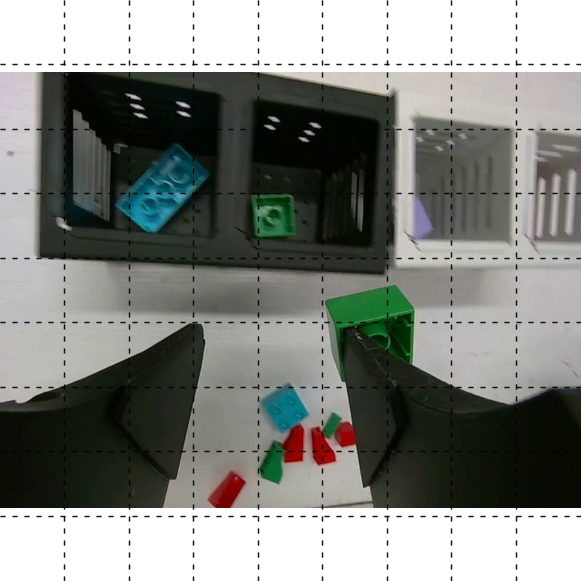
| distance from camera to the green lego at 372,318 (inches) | 5 |
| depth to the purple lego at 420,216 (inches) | 12 |
